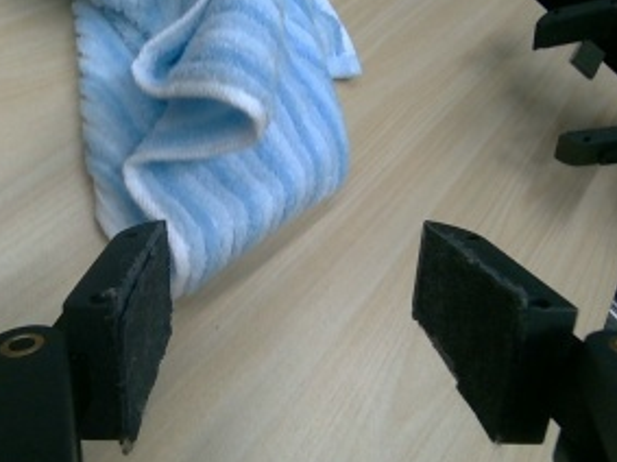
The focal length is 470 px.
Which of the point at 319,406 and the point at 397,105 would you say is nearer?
the point at 319,406

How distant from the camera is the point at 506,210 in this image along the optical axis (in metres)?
0.27

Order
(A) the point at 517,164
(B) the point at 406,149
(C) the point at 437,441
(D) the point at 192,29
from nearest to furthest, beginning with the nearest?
1. (D) the point at 192,29
2. (C) the point at 437,441
3. (B) the point at 406,149
4. (A) the point at 517,164

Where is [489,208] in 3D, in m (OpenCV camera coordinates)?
(0.096, -0.012, 0.266)

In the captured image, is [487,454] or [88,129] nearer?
[88,129]

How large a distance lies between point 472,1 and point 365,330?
0.29 m

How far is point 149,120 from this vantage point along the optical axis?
170 mm

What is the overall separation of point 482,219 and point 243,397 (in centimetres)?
16.2

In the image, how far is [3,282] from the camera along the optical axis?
0.14 meters

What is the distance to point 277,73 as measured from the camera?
0.14 meters

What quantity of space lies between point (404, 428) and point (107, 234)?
132mm

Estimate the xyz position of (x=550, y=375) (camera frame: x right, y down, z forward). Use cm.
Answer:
(3.6, 2.2, 7.5)

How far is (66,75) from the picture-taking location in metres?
0.18

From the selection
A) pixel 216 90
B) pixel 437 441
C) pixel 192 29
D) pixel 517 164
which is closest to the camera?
pixel 216 90

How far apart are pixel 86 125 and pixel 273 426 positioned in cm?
12.6

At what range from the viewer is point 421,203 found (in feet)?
0.80

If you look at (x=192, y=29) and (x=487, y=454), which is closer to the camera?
(x=192, y=29)

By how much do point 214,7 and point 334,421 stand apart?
0.15m

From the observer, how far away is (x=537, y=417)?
7.7cm

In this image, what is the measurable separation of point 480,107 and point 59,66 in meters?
0.24

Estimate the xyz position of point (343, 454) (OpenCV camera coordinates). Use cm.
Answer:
(1.2, 7.9, 17.0)

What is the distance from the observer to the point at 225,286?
0.575 ft

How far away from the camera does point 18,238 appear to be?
0.15m
